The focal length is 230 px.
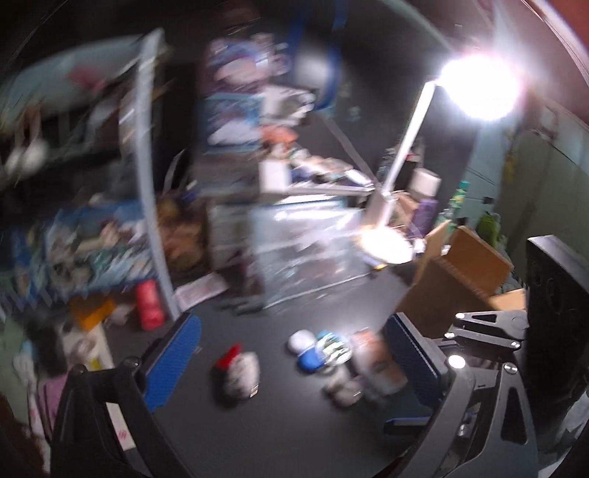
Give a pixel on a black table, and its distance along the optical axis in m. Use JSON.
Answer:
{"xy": [279, 422], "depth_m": 0.207}

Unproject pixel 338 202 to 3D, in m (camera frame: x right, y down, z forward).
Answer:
(0.086, -0.088, 0.422)

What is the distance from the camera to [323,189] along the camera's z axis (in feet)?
1.269

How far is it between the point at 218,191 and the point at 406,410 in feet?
1.393

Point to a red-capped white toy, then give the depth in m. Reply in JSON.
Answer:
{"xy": [237, 375], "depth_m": 0.220}

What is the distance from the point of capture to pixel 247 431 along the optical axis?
191 millimetres

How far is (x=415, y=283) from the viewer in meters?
0.274

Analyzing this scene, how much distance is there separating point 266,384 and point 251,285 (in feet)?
0.512

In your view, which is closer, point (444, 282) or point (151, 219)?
point (151, 219)

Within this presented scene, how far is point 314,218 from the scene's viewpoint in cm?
37.0

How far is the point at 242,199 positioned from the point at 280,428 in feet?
1.073

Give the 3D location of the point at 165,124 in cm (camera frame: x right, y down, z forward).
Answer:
(-24.2, -23.4, 32.7)

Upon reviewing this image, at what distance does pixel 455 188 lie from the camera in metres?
0.538

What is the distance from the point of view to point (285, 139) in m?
0.356

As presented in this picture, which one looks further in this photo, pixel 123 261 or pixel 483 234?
pixel 483 234

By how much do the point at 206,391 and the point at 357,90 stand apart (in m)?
0.682

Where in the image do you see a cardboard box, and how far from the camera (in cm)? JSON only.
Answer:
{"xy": [460, 279], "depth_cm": 20.0}

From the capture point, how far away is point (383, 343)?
0.305 metres

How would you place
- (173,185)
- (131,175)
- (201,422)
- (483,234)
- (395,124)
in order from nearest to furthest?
(201,422)
(173,185)
(131,175)
(395,124)
(483,234)

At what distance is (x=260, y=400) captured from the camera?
226 mm

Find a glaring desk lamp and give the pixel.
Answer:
(478, 84)
